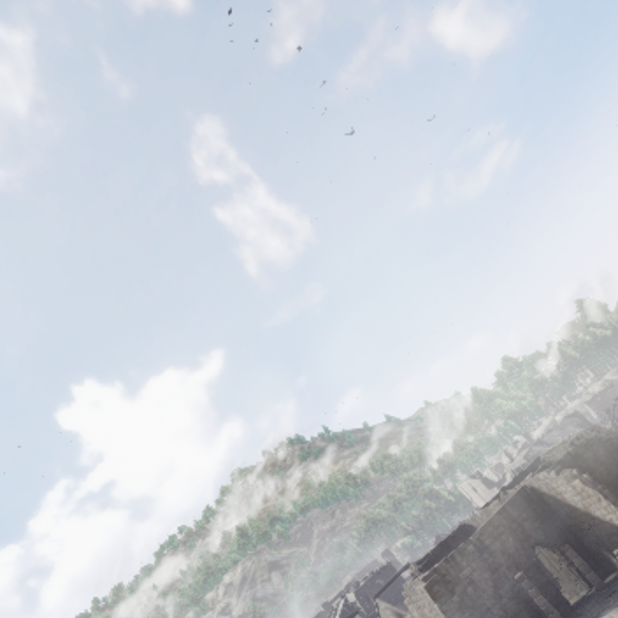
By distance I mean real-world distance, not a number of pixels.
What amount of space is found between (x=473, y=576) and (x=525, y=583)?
3.46m

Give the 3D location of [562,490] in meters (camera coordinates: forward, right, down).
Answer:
(33.31, 15.45, 11.25)

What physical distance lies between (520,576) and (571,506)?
6504mm

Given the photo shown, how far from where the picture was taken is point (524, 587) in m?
29.2

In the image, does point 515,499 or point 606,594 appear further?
point 515,499

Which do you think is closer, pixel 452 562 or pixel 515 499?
pixel 452 562

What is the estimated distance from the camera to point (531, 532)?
111ft

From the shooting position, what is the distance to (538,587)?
105 ft

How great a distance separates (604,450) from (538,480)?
22.9ft

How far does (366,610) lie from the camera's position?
195 feet

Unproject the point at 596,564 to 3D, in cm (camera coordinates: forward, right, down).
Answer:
(3304, 1765, 1586)

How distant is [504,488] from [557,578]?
38.7ft

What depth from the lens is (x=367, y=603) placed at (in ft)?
197

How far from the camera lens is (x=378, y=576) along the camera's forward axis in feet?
204

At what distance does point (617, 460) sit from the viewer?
37.9 metres

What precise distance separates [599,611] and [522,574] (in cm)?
440

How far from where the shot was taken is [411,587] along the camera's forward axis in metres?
32.6

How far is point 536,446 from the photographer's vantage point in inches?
3056

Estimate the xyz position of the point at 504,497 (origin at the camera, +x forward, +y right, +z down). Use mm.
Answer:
(38165, 13696, 13419)

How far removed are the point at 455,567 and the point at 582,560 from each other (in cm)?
696
